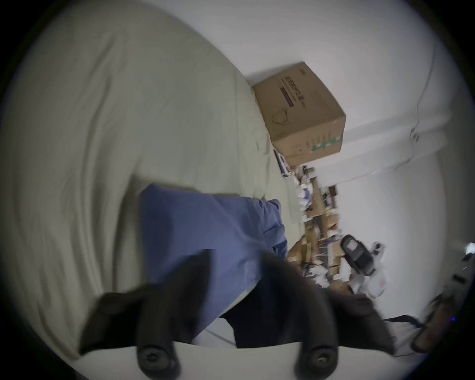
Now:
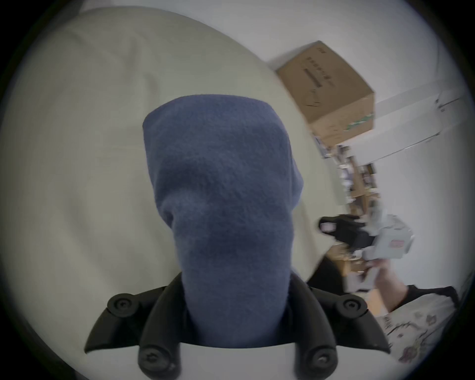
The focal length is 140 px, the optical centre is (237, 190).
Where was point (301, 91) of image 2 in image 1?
[273, 108]
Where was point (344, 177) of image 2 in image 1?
[303, 197]
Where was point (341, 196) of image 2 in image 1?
[297, 214]
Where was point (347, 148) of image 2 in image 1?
[312, 170]
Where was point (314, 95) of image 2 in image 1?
[284, 114]
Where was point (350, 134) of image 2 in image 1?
[316, 156]
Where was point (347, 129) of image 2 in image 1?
[313, 150]
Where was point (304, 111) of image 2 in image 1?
[271, 128]
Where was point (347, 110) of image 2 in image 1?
[314, 132]
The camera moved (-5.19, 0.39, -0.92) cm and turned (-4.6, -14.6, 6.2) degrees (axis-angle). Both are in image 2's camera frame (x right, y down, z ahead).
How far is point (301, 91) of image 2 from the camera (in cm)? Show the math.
Same point in image 1: (273, 108)
Lens distortion: too large to triangulate
Estimated depth ~ 71.1 cm
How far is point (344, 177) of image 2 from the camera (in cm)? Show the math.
Same point in image 1: (303, 197)
Lens distortion: too large to triangulate
Estimated depth ~ 71.1 cm
